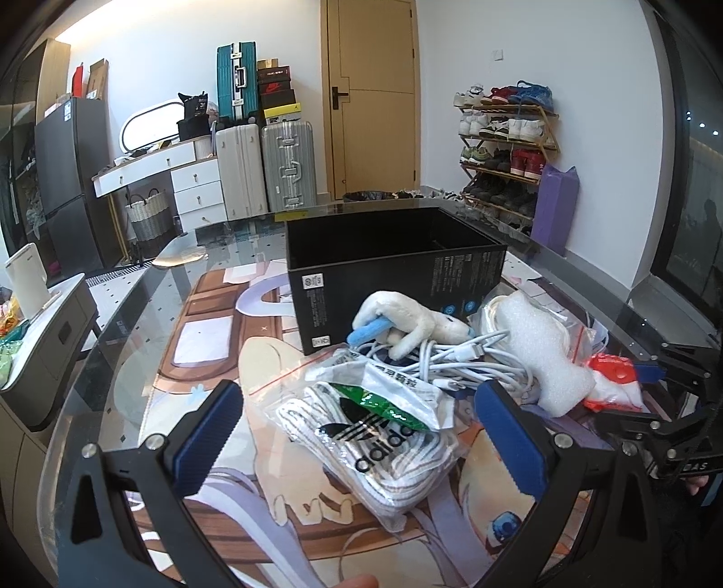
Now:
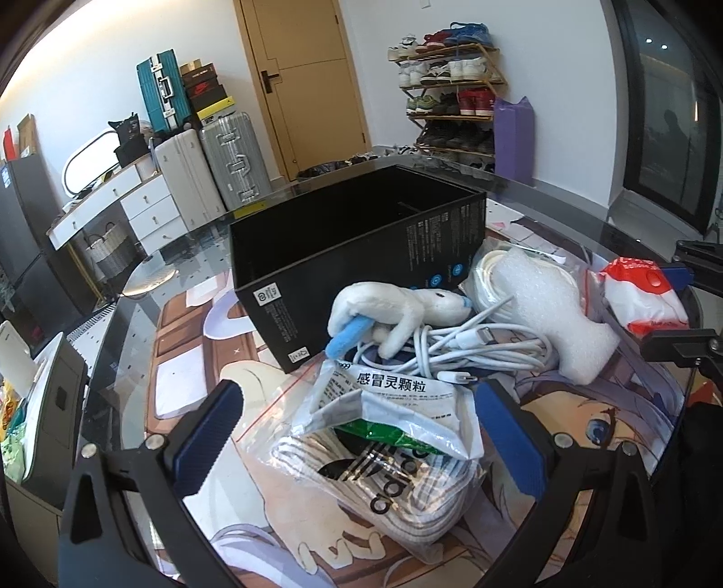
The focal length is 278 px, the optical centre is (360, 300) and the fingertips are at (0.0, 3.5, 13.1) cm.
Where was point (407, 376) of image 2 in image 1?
[408, 376]
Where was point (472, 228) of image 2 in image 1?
[490, 273]
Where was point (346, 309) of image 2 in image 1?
[374, 308]
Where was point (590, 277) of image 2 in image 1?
[584, 334]
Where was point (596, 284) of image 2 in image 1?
[589, 340]
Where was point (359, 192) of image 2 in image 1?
[399, 223]
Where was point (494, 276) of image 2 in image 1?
[497, 313]
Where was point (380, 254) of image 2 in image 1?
[408, 276]
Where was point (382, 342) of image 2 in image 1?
[393, 345]
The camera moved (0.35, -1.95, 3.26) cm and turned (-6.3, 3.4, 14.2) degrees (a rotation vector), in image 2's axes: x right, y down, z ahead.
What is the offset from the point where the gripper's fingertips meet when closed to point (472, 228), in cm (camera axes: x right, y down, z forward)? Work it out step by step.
Same point in image 1: (490, 273)
Lens distortion: small
With the camera's turn undone = (490, 273) rotated by (6.3, -3.4, -14.2) degrees = (459, 214)
Disparity in y = 214 - 228 = -14 px
Pixels from centre = 214 - 300 = -86 px
Depth = (focal length · move down - pixels from centre · move ahead) / disparity = (278 · (-1.95) - (-86) · 3.26) / (-14) = (-542.1 - (-280.36)) / (-14) = -261.74 / (-14) = 18.7 cm
Right of the camera ≈ 8.3 cm
Down from the camera ≈ -5.3 cm
From the fingertips = (right, down, depth) - fingertips = (8.3, -5.3, 18.7) - (0.0, 3.5, 13.1) = (8.3, -8.8, 5.6) cm
Would the fingertips close on that exact spot? no
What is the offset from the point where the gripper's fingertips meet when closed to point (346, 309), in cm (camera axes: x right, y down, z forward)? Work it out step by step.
Same point in image 1: (374, 308)
Lens distortion: small
With the camera's turn undone = (374, 308) rotated by (6.3, -3.4, -14.2) degrees = (355, 276)
Disparity in y = 276 - 309 = -33 px
Pixels from centre = 276 - 300 = -24 px
Depth = (focal length · move down - pixels from centre · move ahead) / disparity = (278 · (-1.95) - (-24) · 3.26) / (-33) = (-542.1 - (-78.24)) / (-33) = -463.86 / (-33) = 14.1 cm
Right of the camera = (x - centre x) · depth / focal length = (346 - 360) · 14.1 / 278 = -0.7 cm
Down from the camera = (y - centre y) · depth / focal length = (309 - 300) · 14.1 / 278 = 0.5 cm
From the fingertips = (right, down, depth) - fingertips = (-0.7, 0.5, 14.1) - (0.0, 3.5, 13.1) = (-0.7, -3.0, 1.0) cm
Would the fingertips close on that exact spot? no
